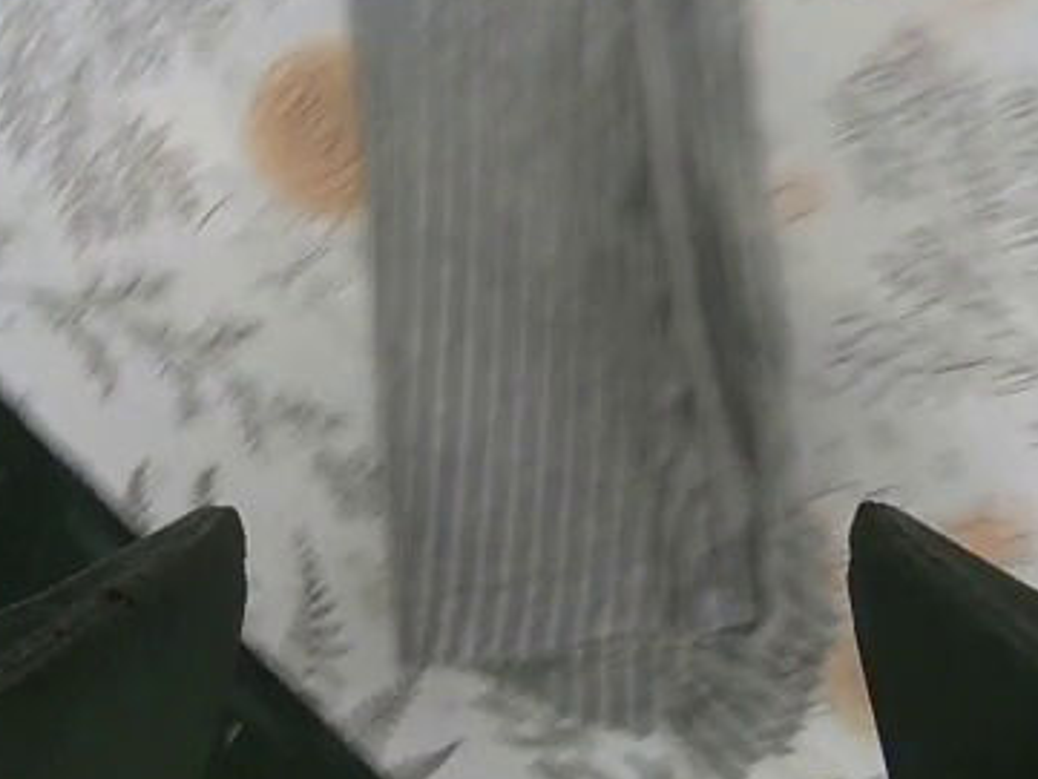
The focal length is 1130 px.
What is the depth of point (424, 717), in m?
0.293
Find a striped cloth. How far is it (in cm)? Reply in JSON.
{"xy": [602, 547], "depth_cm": 27.5}
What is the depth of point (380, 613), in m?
0.291
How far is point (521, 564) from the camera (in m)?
0.280
